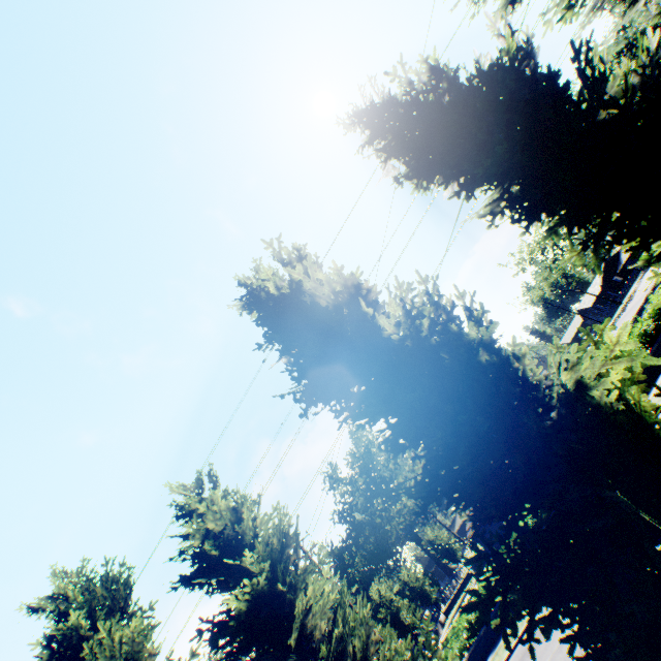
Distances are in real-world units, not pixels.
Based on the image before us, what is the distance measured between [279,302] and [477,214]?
4.96 meters

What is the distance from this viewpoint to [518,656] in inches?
561

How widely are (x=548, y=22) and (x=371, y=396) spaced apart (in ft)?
34.7

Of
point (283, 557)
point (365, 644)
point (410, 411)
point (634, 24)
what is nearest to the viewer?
point (410, 411)

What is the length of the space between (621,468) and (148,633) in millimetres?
12301

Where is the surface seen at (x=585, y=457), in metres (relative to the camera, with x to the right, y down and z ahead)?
(3.60, 1.79, 4.68)

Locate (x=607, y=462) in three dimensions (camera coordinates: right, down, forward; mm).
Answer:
(3441, 1634, 4102)

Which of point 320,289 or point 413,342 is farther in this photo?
point 320,289

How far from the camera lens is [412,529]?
237ft

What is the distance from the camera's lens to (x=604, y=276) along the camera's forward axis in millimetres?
76062

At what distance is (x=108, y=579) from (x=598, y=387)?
43.3 feet

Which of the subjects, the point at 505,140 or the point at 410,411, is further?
the point at 505,140

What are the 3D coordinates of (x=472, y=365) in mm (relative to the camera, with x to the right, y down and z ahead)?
(2195, 535, 5109)

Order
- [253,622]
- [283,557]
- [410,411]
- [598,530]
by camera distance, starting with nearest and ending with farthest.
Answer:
1. [598,530]
2. [410,411]
3. [253,622]
4. [283,557]

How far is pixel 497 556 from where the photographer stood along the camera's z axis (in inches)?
160

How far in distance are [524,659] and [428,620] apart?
12.3 metres

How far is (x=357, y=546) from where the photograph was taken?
7381cm

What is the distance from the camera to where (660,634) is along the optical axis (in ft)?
12.9

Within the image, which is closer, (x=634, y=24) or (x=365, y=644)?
(x=365, y=644)

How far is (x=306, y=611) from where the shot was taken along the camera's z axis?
649cm

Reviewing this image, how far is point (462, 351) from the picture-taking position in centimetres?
575

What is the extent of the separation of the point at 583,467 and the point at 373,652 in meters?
5.63

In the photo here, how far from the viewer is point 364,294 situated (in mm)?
7742
